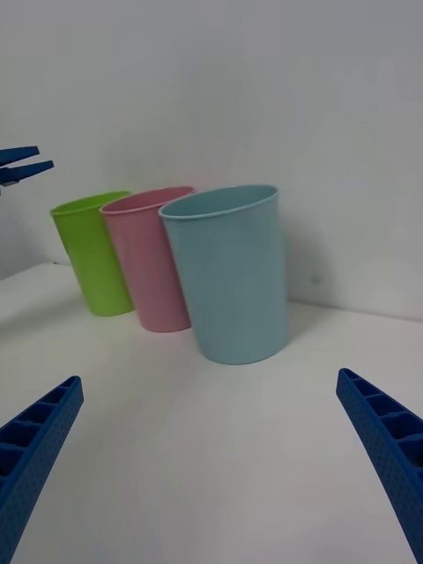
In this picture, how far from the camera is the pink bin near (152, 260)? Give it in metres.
0.543

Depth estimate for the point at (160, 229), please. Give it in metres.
0.515

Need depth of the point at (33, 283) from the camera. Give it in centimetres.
98.9

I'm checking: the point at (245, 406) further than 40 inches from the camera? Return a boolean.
false

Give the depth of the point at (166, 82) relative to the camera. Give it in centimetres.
58.0

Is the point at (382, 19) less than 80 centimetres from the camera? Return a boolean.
true

